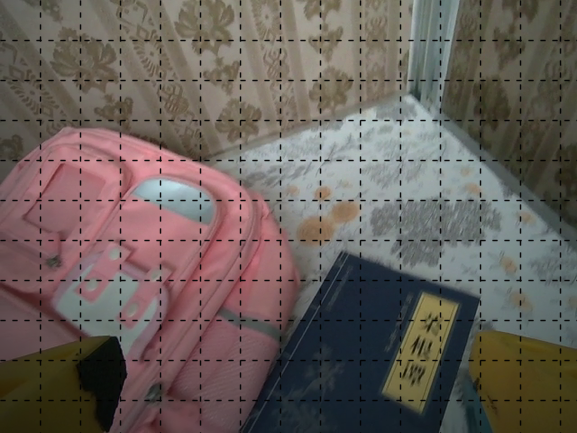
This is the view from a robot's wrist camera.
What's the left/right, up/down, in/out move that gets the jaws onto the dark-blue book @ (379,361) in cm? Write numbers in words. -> Right: seven centimetres, down: fifteen centimetres, forward: fourteen centimetres.
